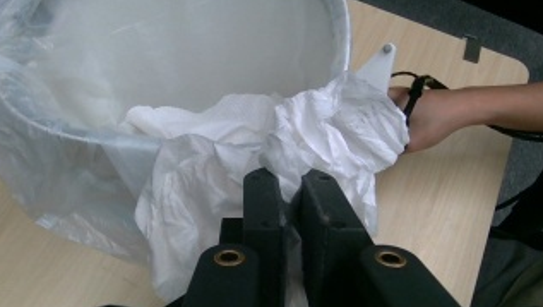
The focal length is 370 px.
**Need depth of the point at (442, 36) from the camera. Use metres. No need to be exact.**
The camera is 0.58 metres from the point at (442, 36).

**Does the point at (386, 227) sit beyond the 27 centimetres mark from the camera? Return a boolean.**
True

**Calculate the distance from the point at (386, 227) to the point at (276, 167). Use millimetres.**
About 351 millimetres, straight-line.

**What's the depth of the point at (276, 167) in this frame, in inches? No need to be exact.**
Maybe 4 inches.

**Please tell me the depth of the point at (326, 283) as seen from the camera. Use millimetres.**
About 80 millimetres from the camera.

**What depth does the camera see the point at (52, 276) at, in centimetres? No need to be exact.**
Around 37 centimetres.

